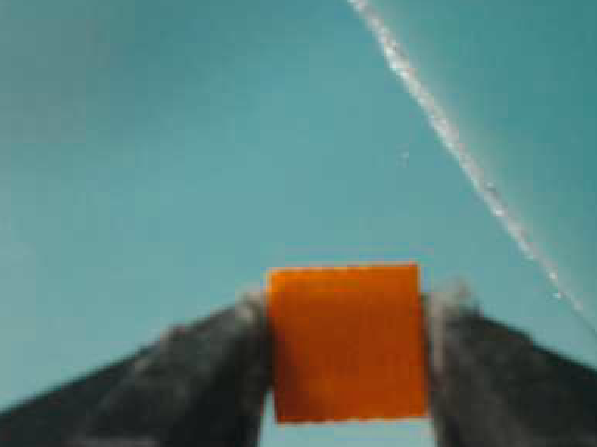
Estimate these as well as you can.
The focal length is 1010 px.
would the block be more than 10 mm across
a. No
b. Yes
b.
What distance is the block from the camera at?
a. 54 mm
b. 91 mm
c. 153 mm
c.
